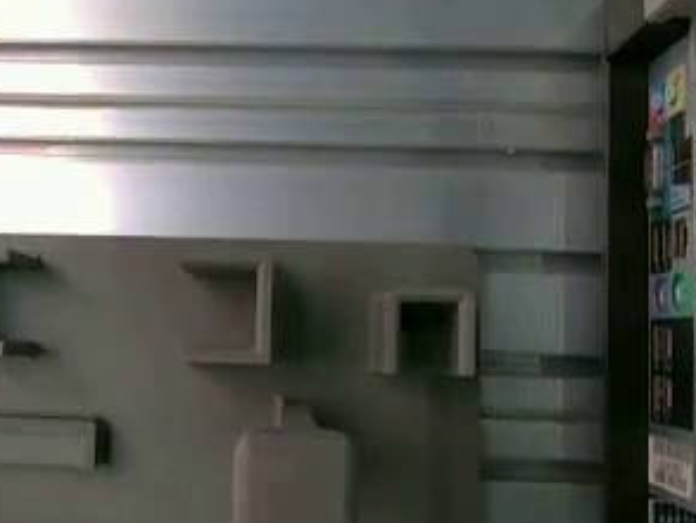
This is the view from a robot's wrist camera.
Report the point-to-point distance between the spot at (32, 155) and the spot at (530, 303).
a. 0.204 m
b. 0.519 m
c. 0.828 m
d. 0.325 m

a

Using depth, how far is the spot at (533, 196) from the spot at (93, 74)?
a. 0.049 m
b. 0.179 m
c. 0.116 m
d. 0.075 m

b

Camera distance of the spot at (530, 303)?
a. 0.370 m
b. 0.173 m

a

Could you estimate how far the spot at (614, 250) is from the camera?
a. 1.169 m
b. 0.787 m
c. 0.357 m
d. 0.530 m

c

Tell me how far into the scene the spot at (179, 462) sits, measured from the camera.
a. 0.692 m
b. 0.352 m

b

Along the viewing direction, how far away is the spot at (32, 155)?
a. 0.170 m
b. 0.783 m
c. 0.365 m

c

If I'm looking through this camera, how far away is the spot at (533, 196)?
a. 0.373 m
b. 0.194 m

a

